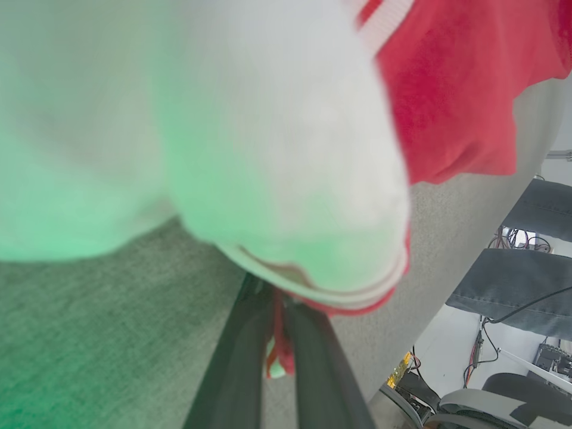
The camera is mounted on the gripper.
Please tell me the depth of pixel (33,328) as seen from the camera. Use inches. 2.8
Work out how far pixel (133,389) is from the camera's viewpoint. Use inches. 3.6
Taking depth into account, what's the distance between pixel (173,400) and pixel (192,381)? Use inches. 0.3
How far is pixel (129,350) from me, looking through this camera? Use inches. 3.5
i need the depth for pixel (169,317)
Use inches. 3.7
How far do you reckon pixel (169,317) is from pixel (133,389)? Use inches. 1.0
What's the distance to pixel (192,381) from the camera position? Use inches. 4.0
Work out how far pixel (180,267) is from the camera's viewpoint. Use inches. 3.7
